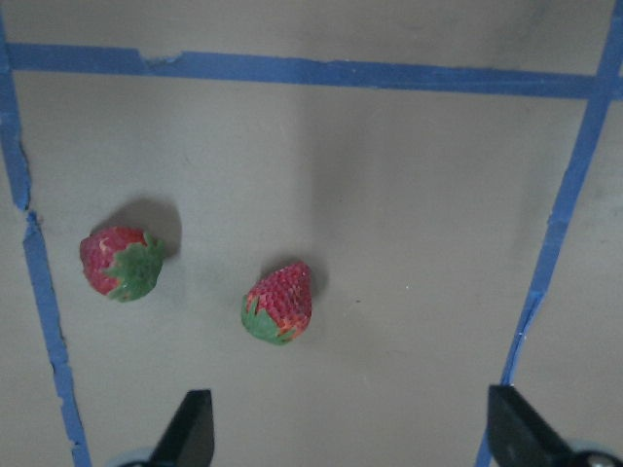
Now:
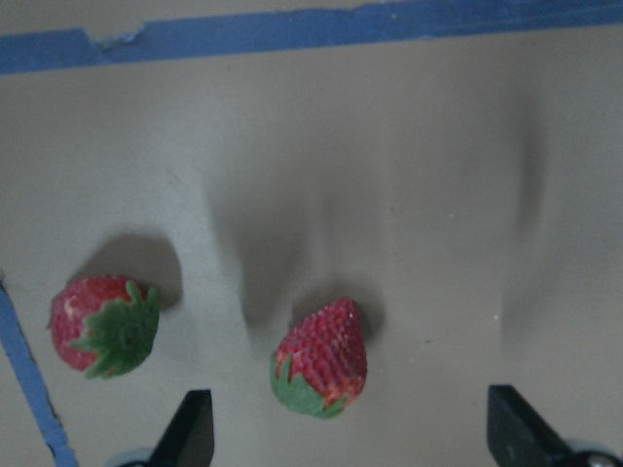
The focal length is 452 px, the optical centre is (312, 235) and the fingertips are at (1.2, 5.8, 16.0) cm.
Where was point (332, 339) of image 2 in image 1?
[289, 288]
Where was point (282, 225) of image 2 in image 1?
[261, 204]
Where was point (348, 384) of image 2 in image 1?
[297, 320]
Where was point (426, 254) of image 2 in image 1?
[362, 236]
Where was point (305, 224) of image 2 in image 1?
[277, 205]
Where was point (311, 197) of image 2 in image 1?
[284, 187]
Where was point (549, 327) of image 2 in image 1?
[445, 298]
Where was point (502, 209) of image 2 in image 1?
[418, 210]
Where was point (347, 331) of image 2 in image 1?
[299, 284]
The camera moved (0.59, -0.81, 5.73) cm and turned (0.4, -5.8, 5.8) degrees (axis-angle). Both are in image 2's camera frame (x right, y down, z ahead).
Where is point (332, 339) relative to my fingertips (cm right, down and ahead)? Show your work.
Match in image 1: (289, 288)
Lens distortion: small
With the camera's turn undone = (289, 288) rotated by (-0.4, 5.8, -5.8) degrees = (340, 291)
Parallax in y = 291 - 339 = -48 px
Pixels from centre = 291 - 235 = 56 px
Depth = (focal length × move down - pixels from centre × move ahead) / parallax = (452 × (-0.81) - 56 × 5.73) / (-48) = (-366.12 - 320.88) / (-48) = -687 / (-48) = 14.3 cm
Right of the camera = (x - centre x) × depth / focal length = (332 - 312) × 14.3 / 452 = 0.6 cm
Down from the camera = (y - centre y) × depth / focal length = (339 - 235) × 14.3 / 452 = 3.3 cm
Offset = (right, down, depth) - fingertips = (0.6, 3.3, 14.3) - (1.2, 5.8, 16.0) = (-0.6, -2.5, -1.7) cm
Would the fingertips close on that exact spot? no
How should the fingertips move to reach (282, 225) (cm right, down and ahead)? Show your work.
Match in image 1: (261, 204)
Lens distortion: small
With the camera's turn undone = (261, 204) rotated by (-0.4, 5.8, -5.8) degrees = (304, 210)
Parallax in x = 304 - 282 = 22 px
Pixels from centre = 304 - 312 = -8 px
Depth = (focal length × move right - pixels from centre × move ahead) / parallax = (452 × 0.59 - (-8) × 5.73) / 22 = (266.68 - (-45.84)) / 22 = 312.52 / 22 = 14.2 cm
Right of the camera = (x - centre x) × depth / focal length = (282 - 312) × 14.2 / 452 = -0.9 cm
Down from the camera = (y - centre y) × depth / focal length = (225 - 235) × 14.2 / 452 = -0.3 cm
Offset = (right, down, depth) - fingertips = (-0.9, -0.3, 14.2) - (1.2, 5.8, 16.0) = (-2.1, -6.1, -1.8) cm
Would the fingertips close on that exact spot? no
